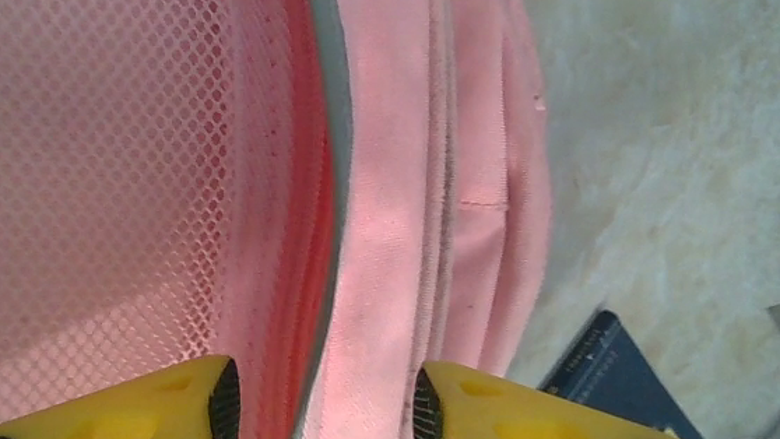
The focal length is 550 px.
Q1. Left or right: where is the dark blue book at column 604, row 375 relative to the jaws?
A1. right

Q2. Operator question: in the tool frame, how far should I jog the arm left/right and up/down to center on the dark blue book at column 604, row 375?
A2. right 17 centimetres; down 17 centimetres

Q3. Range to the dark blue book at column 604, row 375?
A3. 33 centimetres

